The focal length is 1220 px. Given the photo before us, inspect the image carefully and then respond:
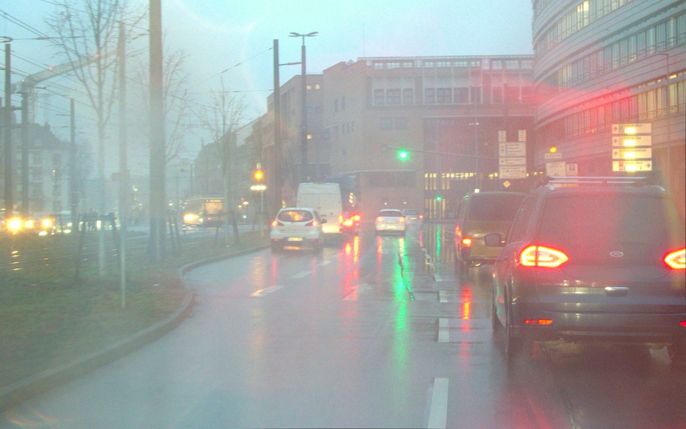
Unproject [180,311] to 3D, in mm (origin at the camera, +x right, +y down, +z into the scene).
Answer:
(-2036, 1285, 15617)

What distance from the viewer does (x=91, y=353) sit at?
1139 centimetres

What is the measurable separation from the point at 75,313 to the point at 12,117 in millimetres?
50548

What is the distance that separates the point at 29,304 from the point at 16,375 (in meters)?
8.86

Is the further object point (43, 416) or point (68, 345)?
point (68, 345)

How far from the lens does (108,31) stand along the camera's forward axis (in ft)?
70.3

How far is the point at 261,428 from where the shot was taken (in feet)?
26.8

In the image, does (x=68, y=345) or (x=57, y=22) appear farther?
(x=57, y=22)

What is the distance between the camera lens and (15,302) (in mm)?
18388

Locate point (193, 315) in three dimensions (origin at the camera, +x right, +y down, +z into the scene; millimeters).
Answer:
(-1893, 1344, 15724)

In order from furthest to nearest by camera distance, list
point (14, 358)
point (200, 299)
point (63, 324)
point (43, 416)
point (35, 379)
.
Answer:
point (200, 299) → point (63, 324) → point (14, 358) → point (35, 379) → point (43, 416)

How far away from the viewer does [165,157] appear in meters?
30.0

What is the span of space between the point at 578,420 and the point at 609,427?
26cm

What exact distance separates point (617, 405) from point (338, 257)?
1515 inches

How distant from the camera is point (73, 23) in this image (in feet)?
68.8

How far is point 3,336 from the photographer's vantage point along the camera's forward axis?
13152 mm

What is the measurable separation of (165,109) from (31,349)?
19.1m

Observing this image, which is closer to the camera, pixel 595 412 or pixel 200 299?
pixel 595 412

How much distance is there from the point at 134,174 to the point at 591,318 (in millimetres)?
7028

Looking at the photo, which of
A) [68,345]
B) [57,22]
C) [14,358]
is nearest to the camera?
[14,358]

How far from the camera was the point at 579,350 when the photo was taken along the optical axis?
10.7 m

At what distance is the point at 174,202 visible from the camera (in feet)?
109

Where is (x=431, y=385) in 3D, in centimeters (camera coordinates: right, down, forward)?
(80, 153, 1078)
